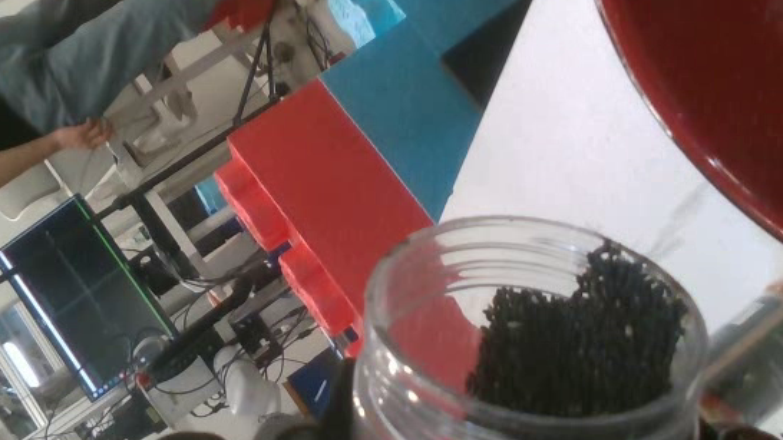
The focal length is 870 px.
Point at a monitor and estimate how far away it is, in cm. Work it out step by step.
Pixel: (76, 283)
Edges: (42, 328), (129, 267)
Size in the image = √((129 - 42)² + (328 - 267)²) = 106 px
Physical size ≈ 27.4 cm
Distance = focal length · physical size / size in the image = 870 · 27.4 / 106 = 224.9 cm
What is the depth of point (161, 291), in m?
2.461
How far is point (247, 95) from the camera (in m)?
2.513
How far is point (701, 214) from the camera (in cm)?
36.4
